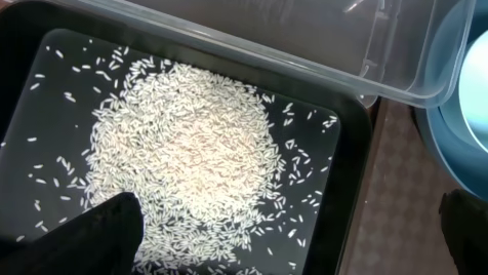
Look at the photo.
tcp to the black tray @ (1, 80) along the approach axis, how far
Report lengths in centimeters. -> Approx. 13.9cm.
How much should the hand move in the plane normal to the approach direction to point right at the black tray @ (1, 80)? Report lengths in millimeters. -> Left 201mm, down 23mm.
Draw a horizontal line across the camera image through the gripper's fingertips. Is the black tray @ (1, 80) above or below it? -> Above.
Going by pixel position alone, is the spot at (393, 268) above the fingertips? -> No.
